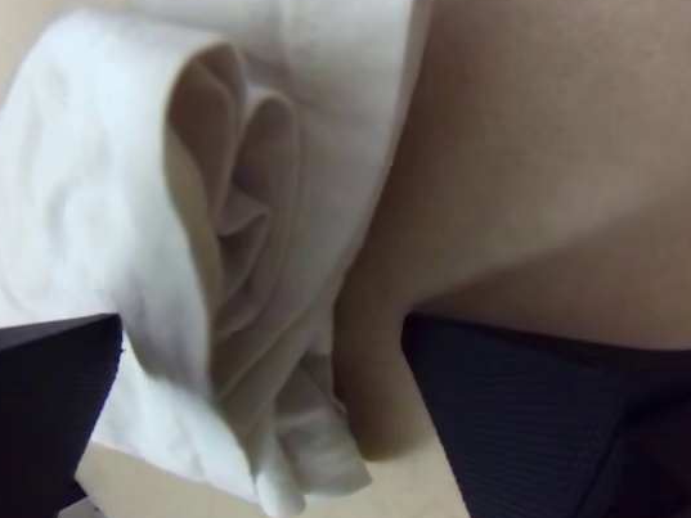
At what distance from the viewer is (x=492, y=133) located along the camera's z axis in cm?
9.5

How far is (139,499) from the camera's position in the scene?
1.001 ft

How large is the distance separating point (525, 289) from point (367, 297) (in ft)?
0.148

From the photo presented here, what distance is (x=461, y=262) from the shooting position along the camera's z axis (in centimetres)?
10.8

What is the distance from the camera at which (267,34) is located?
8.5cm

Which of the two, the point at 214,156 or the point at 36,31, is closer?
the point at 214,156

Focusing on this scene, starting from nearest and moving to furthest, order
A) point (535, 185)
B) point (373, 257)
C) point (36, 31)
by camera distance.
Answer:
point (535, 185), point (373, 257), point (36, 31)

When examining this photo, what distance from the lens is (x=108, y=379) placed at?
8.9 centimetres

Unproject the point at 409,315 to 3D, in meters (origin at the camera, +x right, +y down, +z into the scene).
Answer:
(0.017, 0.015, 0.115)

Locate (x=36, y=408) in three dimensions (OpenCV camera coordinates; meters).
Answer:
(-0.051, 0.027, 0.059)

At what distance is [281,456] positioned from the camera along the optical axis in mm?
123

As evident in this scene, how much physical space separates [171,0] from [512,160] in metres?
0.096

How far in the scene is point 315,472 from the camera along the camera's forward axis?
13.1 centimetres

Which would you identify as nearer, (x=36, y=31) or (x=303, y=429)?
(x=303, y=429)

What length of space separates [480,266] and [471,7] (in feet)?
0.202

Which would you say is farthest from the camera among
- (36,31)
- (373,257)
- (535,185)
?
(36,31)

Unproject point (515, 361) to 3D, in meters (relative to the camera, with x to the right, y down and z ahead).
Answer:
(0.029, 0.017, 0.069)

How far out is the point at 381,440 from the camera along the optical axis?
0.462 ft

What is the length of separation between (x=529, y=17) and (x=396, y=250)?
0.067 metres

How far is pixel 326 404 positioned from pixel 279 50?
9.8 centimetres

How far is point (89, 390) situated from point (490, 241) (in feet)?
0.315

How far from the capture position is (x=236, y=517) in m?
0.216

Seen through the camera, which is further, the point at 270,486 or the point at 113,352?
the point at 270,486
